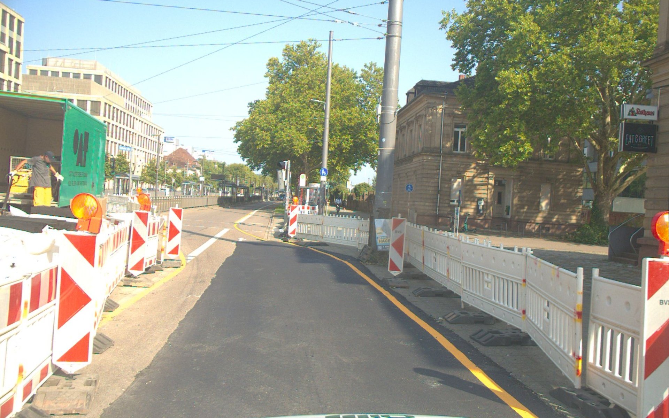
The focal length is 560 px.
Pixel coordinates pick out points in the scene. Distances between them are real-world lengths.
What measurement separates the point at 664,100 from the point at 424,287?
10525 millimetres

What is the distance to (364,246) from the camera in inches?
608

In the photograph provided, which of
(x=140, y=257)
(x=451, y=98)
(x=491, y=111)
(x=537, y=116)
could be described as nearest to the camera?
(x=140, y=257)

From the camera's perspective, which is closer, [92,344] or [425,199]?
[92,344]

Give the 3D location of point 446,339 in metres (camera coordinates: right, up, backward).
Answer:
(1.23, -1.46, -6.45)

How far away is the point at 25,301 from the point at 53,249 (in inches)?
18.3

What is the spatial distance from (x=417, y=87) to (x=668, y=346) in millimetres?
47073

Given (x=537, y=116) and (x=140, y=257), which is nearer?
(x=140, y=257)

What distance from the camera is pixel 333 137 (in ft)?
192

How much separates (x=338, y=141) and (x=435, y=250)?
56.2 metres

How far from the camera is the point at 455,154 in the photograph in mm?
43803

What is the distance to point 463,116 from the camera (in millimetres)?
43893

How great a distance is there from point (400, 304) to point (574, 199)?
4020 centimetres

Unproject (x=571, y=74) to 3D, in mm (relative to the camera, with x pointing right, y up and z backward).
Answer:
(14156, 7633, -34409)

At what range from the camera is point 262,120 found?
188ft

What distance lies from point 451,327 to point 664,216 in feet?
37.3

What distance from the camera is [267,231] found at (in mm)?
25481

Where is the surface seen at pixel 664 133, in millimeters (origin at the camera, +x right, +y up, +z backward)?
(9256, 1972, -16056)

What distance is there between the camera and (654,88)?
54.1 feet

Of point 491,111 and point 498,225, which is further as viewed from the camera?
point 498,225

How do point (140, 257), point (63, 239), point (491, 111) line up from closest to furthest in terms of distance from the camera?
point (63, 239) → point (140, 257) → point (491, 111)

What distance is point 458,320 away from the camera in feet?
25.6

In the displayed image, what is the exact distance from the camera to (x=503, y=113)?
3546cm
